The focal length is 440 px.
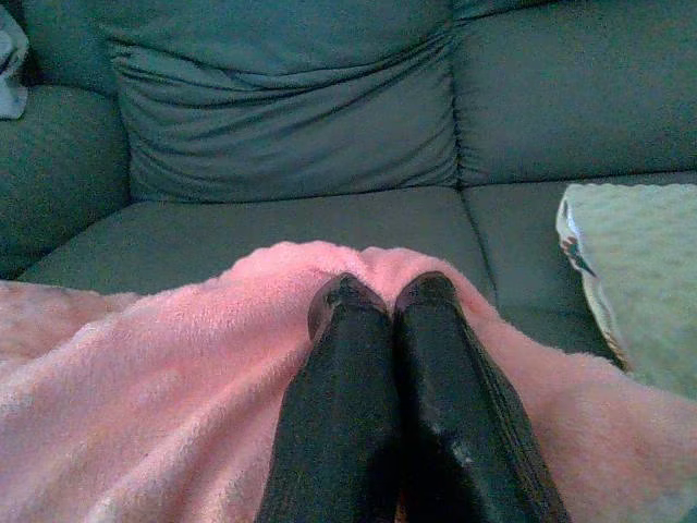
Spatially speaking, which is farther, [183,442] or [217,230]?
[217,230]

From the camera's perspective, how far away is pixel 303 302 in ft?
0.35

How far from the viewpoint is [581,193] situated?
0.42 meters

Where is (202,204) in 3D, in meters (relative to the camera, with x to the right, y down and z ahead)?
(-0.210, -0.075, 0.630)

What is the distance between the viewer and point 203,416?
8.5 centimetres

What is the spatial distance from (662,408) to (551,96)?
0.58 m

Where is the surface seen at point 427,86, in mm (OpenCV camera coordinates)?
(109, -234, 600)

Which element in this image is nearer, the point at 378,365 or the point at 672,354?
the point at 378,365

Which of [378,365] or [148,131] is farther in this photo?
[148,131]

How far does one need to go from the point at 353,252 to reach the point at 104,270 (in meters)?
0.46

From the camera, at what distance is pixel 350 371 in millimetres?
63

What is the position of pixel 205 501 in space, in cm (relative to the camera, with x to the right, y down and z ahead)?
(-2.4, 4.1, 7.2)

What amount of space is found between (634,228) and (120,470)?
15.00 inches

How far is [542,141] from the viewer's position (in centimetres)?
56.6

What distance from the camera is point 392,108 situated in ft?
1.94

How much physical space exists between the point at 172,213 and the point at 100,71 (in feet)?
0.91

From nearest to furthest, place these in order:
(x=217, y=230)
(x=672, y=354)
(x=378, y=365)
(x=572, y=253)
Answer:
(x=378, y=365)
(x=672, y=354)
(x=572, y=253)
(x=217, y=230)

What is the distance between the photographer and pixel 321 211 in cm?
56.5

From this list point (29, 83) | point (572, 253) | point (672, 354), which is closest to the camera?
point (672, 354)

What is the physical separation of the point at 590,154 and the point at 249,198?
45.3cm

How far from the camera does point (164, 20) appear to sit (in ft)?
1.86

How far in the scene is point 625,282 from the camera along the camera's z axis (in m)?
0.29

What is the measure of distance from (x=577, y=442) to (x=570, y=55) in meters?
0.62
